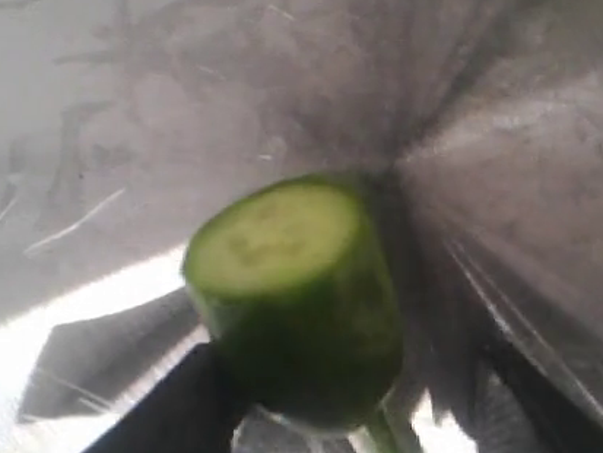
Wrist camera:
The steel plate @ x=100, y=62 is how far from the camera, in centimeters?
12.1 cm

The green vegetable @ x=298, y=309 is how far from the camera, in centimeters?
9.5 cm

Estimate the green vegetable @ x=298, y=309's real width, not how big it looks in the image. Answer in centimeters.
2.6 cm

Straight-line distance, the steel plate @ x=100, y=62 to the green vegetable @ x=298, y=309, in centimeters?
5.7 cm

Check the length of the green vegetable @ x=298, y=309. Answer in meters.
0.037 m

